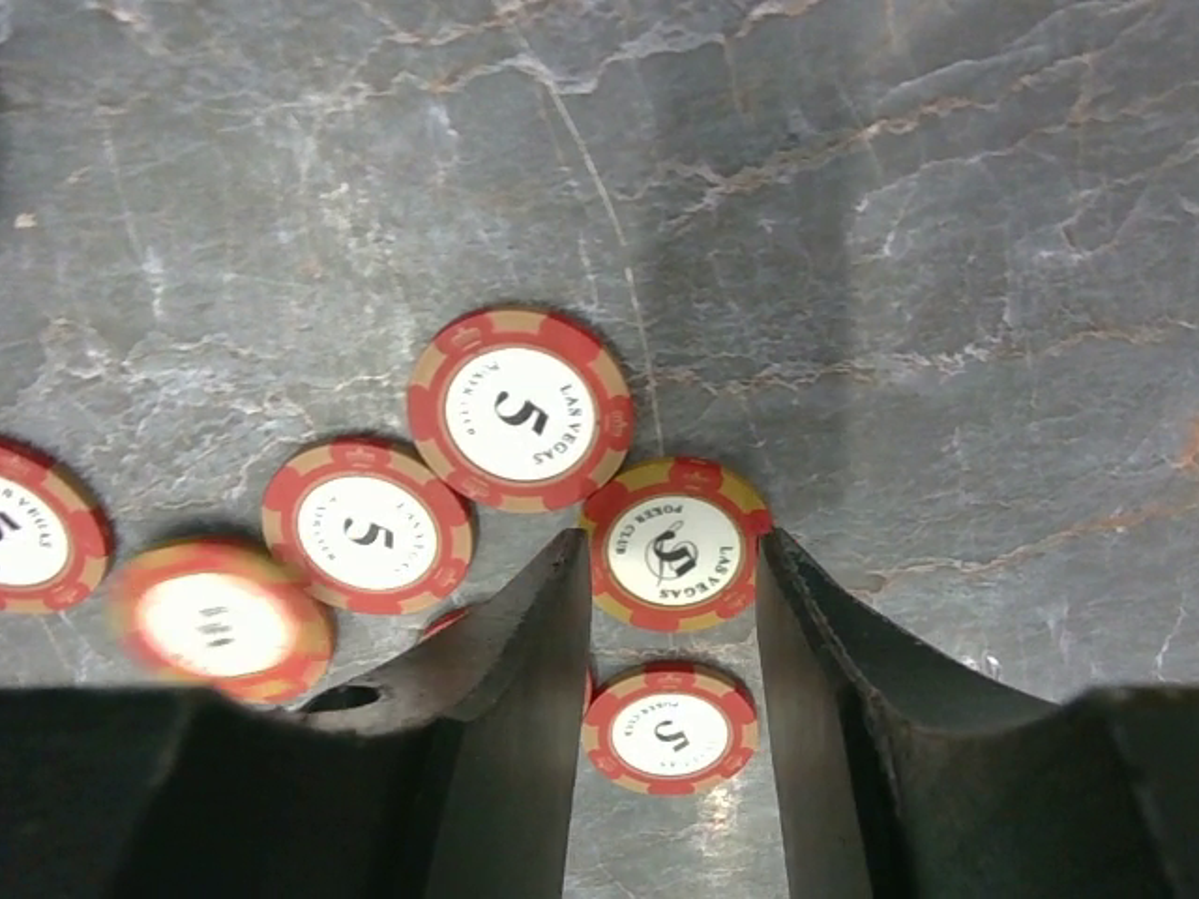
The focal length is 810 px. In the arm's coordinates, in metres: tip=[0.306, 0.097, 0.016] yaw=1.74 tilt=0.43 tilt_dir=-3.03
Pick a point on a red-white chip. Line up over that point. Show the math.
Red-white chip: at (362, 515)
Going straight down, the gripper lands at: (672, 524)
Error right in the image ≈ -0.060 m
Error up in the image ≈ 0.002 m
Image right, in the arm's axes = (cos(yaw), sin(yaw)) = (cos(1.74), sin(1.74)) = (-0.168, 0.986)
Image up, in the arm's axes = (-sin(yaw), cos(yaw)) = (-0.986, -0.168)
Move = error right * image right + error up * image up = -0.060 * (-0.168, 0.986) + 0.002 * (-0.986, -0.168) = (0.008, -0.059) m
Goal = tip + move = (0.306, 0.097) + (0.008, -0.059) = (0.314, 0.038) m
Distance to move = sqrt(0.008^2 + (-0.059)^2) = 0.060 m
Lined up to begin with (within 0.02 m)? 0.060 >= 0.02, so no
